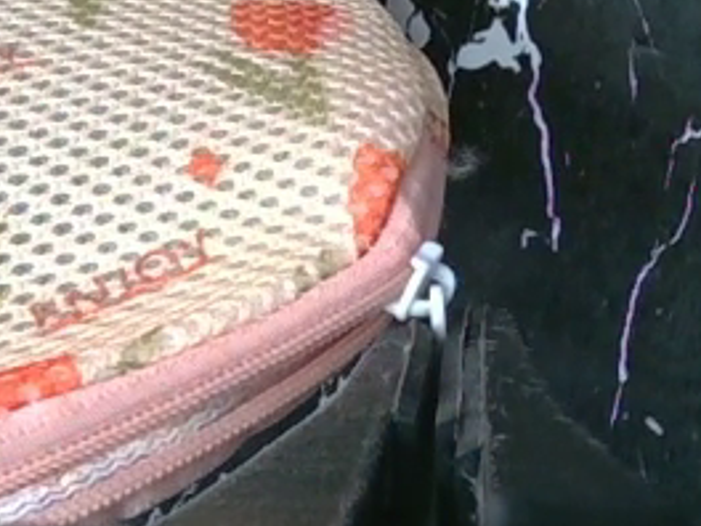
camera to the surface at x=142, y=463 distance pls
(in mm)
about 149 mm
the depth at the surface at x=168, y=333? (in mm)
about 145 mm
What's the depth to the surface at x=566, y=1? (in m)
about 0.236 m
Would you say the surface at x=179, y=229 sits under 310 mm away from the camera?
yes
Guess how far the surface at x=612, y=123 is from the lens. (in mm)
about 230 mm
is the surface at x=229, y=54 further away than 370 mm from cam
no
